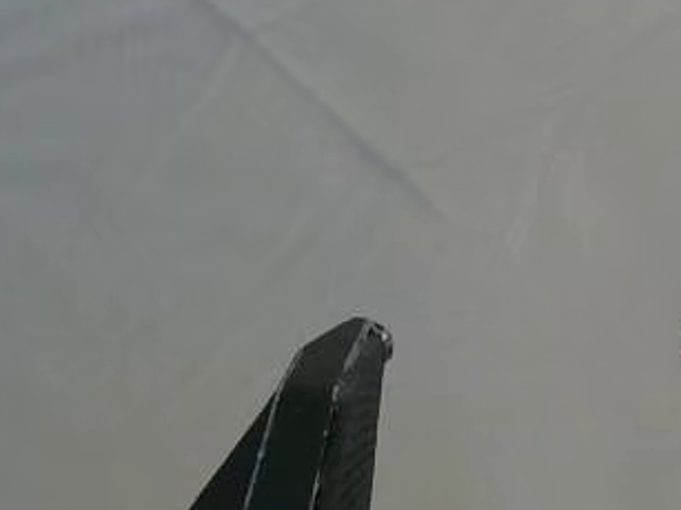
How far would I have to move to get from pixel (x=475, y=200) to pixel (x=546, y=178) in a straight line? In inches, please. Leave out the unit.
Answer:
1
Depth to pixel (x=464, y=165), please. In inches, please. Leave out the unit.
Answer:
14
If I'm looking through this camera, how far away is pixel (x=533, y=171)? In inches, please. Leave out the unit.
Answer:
13
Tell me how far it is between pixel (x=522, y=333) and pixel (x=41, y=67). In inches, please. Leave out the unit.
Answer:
12
